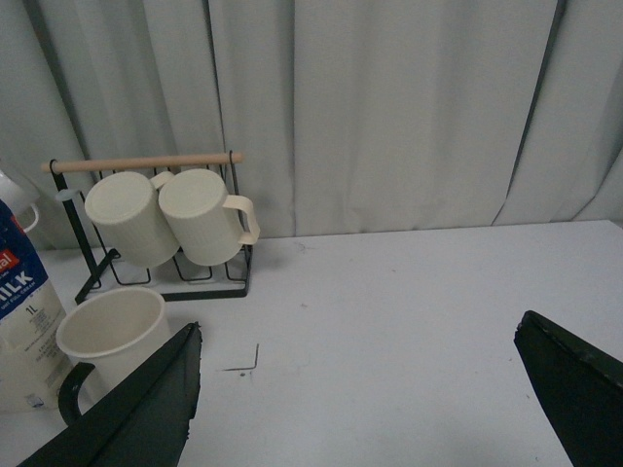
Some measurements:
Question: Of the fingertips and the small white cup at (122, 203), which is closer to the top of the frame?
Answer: the small white cup at (122, 203)

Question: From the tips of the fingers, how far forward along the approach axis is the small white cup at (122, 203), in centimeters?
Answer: about 30.8 centimetres

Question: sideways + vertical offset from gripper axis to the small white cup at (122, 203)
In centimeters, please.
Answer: 21.7 centimetres left; 10.9 centimetres down

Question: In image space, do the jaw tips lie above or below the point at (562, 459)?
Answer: above

